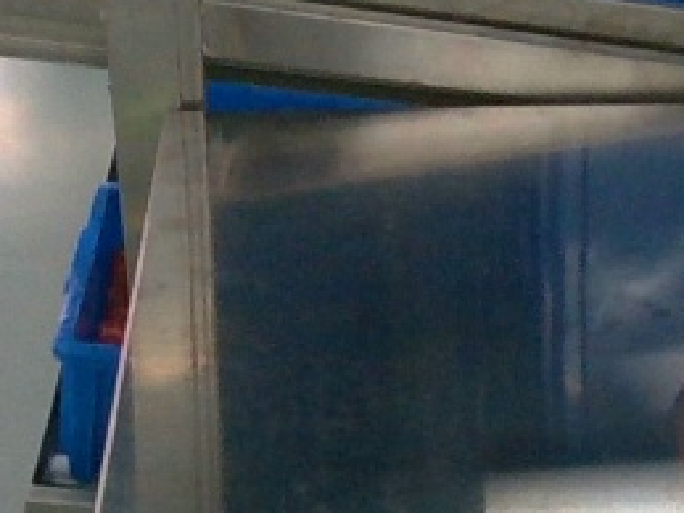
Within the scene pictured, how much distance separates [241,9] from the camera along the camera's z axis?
0.728 meters

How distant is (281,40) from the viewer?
2.440ft

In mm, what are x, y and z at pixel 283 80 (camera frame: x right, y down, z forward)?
(-43, -127, 768)

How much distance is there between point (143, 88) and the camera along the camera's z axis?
29.00 inches

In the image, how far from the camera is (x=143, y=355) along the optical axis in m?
0.481

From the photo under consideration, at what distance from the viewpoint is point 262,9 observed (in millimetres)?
730

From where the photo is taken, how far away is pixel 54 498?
1.020m

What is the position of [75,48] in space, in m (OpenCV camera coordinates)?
(-0.195, -0.152, 0.765)

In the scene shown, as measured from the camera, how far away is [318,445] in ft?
1.397

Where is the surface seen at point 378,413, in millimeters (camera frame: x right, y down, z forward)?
(15, 66, 447)

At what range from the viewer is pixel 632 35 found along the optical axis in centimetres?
80.4

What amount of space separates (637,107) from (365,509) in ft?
1.527

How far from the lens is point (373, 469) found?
0.415 meters
